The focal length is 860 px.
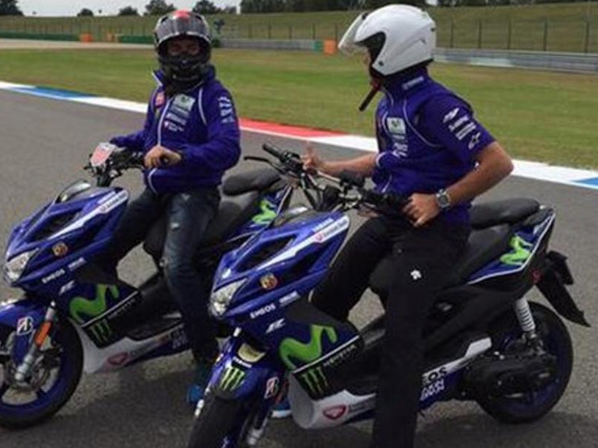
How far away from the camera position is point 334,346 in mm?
3434

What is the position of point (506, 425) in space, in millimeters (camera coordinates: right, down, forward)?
(982, 956, 4117)

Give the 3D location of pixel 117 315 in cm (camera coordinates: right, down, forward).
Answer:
(-86, 43, 402)

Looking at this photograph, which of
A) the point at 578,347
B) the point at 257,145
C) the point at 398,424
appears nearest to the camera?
the point at 398,424

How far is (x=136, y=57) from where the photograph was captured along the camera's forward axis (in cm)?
4846

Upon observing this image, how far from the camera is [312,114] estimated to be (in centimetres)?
1864

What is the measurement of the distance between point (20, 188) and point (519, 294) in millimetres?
6912

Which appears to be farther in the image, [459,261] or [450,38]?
[450,38]

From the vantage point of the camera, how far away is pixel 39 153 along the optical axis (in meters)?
12.0

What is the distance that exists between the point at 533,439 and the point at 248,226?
1.66 m

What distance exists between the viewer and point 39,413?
3.88 meters

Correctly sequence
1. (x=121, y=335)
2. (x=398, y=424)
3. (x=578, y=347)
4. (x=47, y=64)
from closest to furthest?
1. (x=398, y=424)
2. (x=121, y=335)
3. (x=578, y=347)
4. (x=47, y=64)

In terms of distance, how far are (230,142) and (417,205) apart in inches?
44.8

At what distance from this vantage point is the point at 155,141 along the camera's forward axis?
4.33 m

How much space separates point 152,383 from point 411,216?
1.80 meters

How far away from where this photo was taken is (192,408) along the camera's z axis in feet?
13.4

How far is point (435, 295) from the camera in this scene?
3.46m

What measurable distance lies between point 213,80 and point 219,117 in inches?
9.2

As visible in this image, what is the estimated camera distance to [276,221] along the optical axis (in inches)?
138

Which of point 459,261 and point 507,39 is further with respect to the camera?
point 507,39

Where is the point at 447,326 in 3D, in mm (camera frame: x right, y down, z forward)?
(635, 441, 3726)

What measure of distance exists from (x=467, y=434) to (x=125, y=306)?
5.60 feet

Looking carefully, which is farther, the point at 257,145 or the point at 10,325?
the point at 257,145
